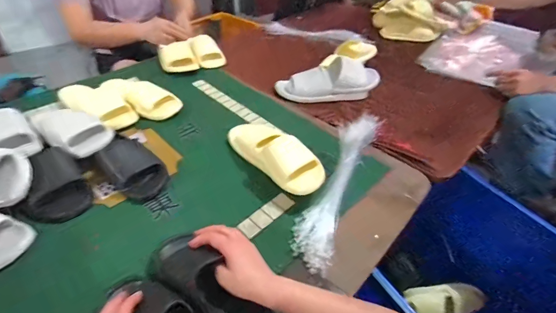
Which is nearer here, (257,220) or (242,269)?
(242,269)

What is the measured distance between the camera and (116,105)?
2.947 ft

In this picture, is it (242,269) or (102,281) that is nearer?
(242,269)

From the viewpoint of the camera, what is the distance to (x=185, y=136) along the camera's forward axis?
30.15 inches

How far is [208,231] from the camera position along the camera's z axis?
0.481 metres

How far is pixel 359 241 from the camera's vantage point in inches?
23.53

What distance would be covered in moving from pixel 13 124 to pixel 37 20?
198.3 cm

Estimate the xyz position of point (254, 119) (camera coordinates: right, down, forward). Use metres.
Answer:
(-0.062, -0.099, 0.821)

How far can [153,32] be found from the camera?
1.067m

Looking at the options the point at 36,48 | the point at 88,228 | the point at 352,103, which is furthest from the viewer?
the point at 36,48

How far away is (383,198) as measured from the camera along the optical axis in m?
0.567

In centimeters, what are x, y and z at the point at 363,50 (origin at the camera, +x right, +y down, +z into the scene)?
(30.0, -37.1, 107.4)

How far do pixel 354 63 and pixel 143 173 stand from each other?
0.646 meters

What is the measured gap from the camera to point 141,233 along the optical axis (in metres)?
0.580

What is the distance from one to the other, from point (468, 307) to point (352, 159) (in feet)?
2.109

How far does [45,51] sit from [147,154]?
2.122 m

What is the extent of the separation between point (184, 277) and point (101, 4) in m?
1.112

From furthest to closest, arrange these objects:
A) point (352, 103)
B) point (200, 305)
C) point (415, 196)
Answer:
point (352, 103) → point (415, 196) → point (200, 305)

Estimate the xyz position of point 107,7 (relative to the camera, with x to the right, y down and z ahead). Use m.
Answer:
(-0.632, -0.552, 1.143)

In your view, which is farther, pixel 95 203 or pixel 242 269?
pixel 95 203

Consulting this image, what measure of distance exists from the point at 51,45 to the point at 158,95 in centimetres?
198.1

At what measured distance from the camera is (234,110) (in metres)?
0.866

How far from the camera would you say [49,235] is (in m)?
0.556
